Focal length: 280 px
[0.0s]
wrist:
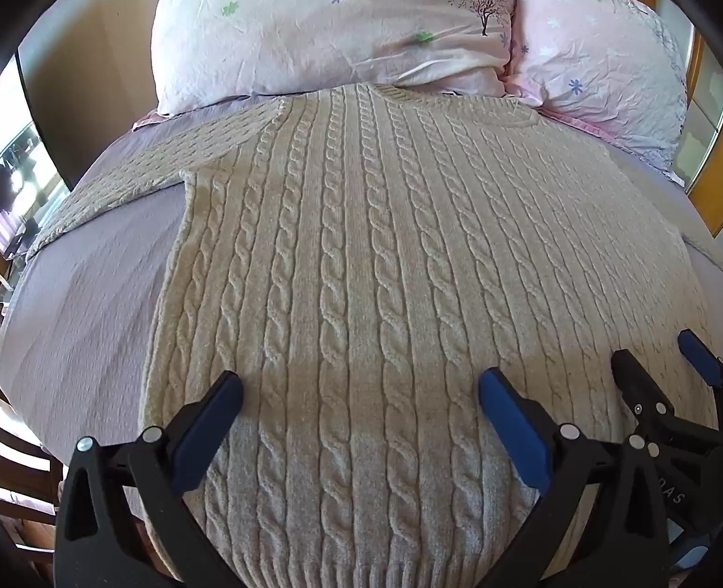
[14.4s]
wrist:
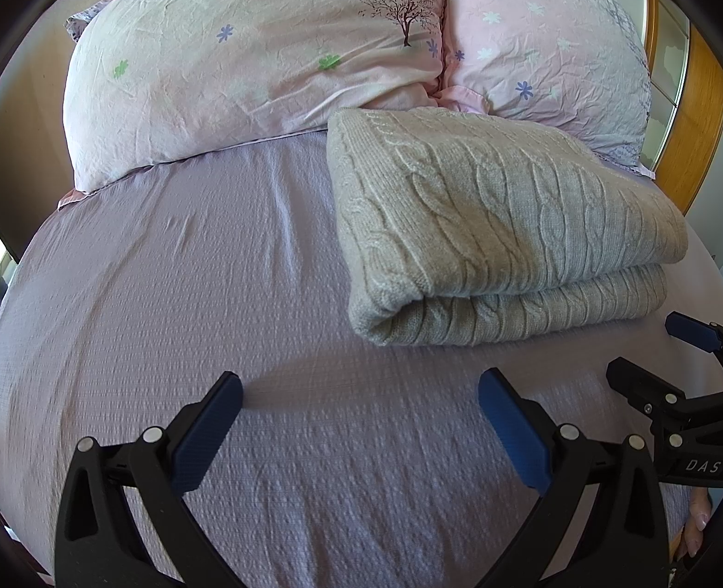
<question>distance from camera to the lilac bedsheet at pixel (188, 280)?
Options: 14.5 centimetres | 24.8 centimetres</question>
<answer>14.5 centimetres</answer>
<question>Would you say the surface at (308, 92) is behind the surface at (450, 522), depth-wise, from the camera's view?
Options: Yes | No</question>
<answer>Yes</answer>
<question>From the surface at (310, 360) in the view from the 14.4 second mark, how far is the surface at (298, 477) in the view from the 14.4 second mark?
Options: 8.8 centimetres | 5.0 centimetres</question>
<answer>5.0 centimetres</answer>
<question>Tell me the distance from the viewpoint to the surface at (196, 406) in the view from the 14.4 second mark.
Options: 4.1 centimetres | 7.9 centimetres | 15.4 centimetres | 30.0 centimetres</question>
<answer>7.9 centimetres</answer>
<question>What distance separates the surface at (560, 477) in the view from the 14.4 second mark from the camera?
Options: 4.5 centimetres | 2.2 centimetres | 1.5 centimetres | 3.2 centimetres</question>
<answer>4.5 centimetres</answer>
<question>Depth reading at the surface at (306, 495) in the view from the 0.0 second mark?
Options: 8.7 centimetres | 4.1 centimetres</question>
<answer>8.7 centimetres</answer>
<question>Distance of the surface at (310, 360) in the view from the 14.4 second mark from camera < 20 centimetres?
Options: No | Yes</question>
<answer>Yes</answer>
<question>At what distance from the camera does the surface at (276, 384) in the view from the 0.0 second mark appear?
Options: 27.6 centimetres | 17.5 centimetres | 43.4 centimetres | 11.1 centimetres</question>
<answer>11.1 centimetres</answer>
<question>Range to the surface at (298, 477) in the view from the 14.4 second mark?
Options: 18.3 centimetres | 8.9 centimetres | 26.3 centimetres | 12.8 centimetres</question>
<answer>8.9 centimetres</answer>
